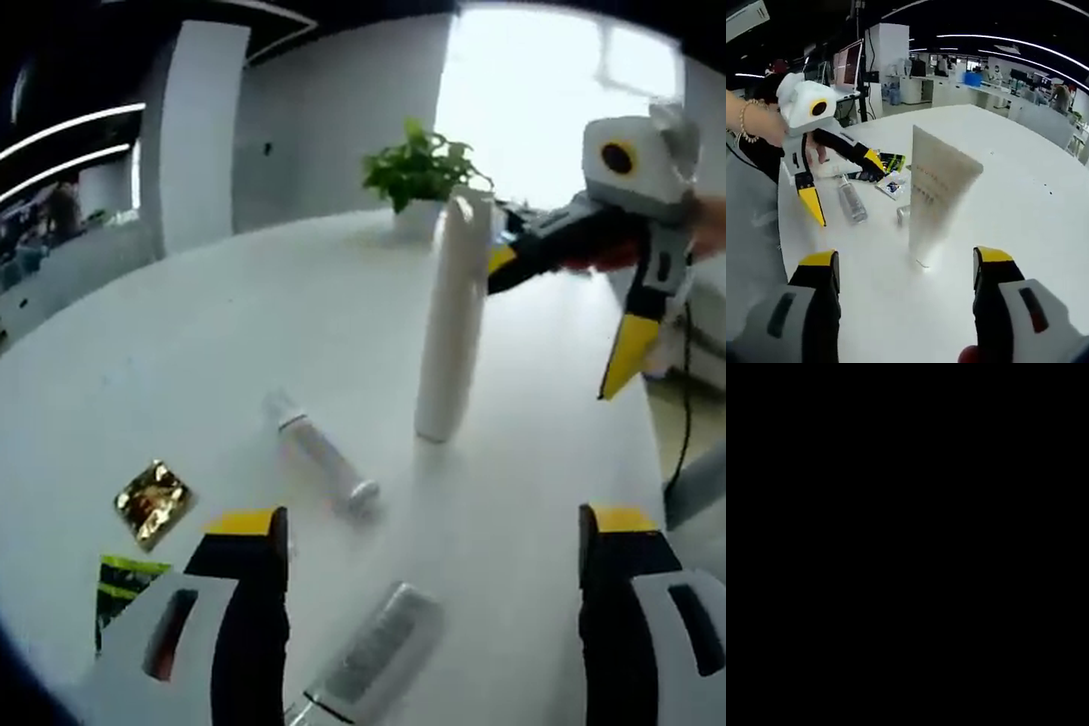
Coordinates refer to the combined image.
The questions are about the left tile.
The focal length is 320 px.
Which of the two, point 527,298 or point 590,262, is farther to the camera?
point 527,298

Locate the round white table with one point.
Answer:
(135, 363)

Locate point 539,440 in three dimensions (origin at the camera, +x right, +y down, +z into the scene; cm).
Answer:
(14.9, 6.7, 24.0)

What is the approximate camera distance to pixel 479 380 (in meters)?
0.315

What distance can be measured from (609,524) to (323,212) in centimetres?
292.6

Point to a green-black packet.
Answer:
[129,583]

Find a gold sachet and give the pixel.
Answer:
(154,499)

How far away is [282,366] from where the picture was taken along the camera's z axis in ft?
1.102

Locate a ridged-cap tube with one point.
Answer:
(383, 651)

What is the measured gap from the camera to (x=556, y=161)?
5.074 feet

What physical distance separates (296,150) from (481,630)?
314.0 centimetres

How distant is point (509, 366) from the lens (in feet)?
1.100

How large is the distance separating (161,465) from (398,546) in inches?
7.81

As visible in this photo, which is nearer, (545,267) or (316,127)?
(545,267)

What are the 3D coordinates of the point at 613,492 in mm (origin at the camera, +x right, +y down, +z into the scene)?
(194, 104, 182)

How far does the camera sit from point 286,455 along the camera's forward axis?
23.6 centimetres

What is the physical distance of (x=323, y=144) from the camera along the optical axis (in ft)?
7.446

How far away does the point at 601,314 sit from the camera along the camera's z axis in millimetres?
486

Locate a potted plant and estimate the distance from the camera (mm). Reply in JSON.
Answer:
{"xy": [422, 167], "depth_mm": 773}

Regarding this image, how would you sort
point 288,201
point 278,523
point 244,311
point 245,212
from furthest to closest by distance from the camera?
point 245,212
point 288,201
point 244,311
point 278,523

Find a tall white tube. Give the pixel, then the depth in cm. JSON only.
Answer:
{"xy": [451, 318], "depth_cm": 19.3}

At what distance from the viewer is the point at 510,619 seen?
12.3cm

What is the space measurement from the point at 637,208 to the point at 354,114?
8.873ft
